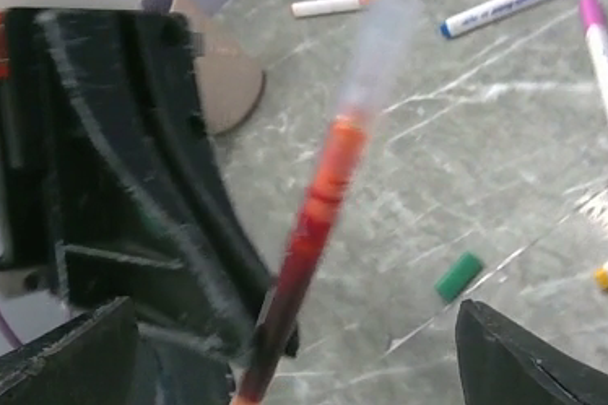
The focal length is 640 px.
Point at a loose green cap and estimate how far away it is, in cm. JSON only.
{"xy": [459, 275], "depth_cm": 37.2}
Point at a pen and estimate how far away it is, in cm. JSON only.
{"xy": [308, 231], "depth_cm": 15.9}
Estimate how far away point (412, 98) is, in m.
0.472
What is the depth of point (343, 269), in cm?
43.7
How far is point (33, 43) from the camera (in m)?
0.198
